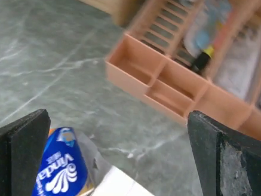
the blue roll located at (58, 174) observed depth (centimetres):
31.9
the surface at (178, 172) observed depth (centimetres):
43.2
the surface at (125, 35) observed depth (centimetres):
39.7
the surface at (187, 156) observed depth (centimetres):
44.1
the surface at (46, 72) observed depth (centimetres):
45.9
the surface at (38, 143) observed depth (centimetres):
12.9
